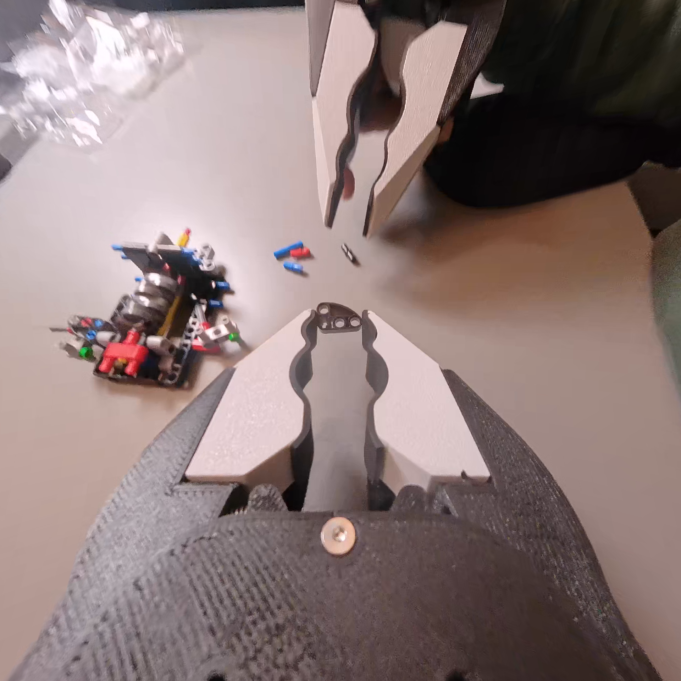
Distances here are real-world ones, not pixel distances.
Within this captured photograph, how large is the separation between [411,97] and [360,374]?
0.150 m

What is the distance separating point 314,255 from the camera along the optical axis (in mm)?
222

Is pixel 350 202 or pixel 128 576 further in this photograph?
pixel 350 202

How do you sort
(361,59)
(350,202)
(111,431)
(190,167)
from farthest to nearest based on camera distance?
1. (190,167)
2. (350,202)
3. (111,431)
4. (361,59)

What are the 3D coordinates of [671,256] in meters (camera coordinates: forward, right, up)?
(0.194, 0.225, 0.057)

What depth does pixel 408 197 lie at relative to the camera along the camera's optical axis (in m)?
0.243

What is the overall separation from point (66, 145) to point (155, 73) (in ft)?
0.446

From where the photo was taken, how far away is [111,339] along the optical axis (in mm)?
170

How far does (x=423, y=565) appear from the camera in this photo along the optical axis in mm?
47

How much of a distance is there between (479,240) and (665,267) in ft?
0.396

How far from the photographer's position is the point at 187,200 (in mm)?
255

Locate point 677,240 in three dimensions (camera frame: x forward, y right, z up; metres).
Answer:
(0.194, 0.229, 0.068)

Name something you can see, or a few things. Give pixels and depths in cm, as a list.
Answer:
- partly built lego model (154, 313): 17.6 cm
- black pin (350, 253): 21.4 cm

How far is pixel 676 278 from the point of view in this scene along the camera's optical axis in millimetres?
187

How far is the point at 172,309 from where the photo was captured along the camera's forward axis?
7.59 inches

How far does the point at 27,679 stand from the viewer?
3.9 cm

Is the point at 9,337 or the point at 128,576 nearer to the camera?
the point at 128,576

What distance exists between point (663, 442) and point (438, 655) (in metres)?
0.199
